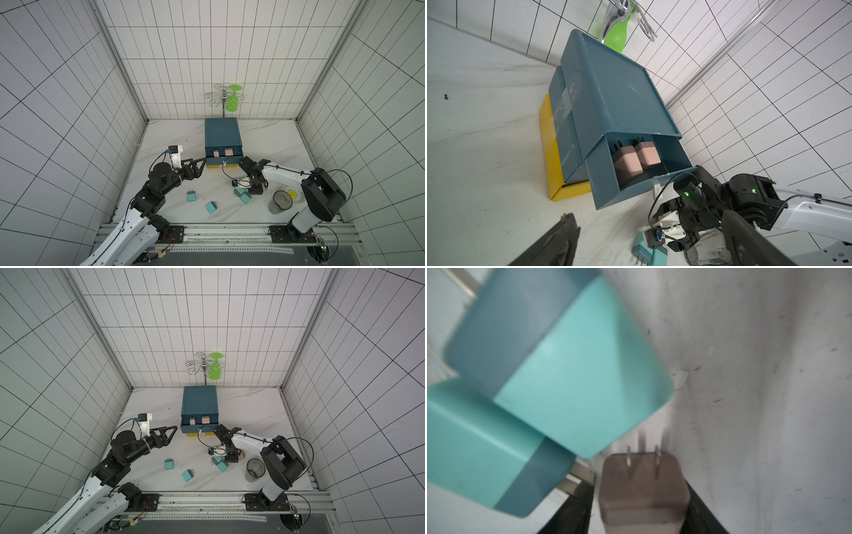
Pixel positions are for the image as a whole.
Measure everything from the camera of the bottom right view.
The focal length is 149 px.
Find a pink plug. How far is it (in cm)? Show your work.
Location: (643, 489)
Endpoints: (598, 492), (689, 492)
Size in the image = 689 - 598 = 91 px
Actual size ≈ 4.1 cm
Depth = focal length × actual size / size in the image = 149 × 4.1 / 91 = 6.7 cm
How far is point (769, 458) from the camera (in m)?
0.093
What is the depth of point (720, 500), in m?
0.111
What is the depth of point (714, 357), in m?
0.062
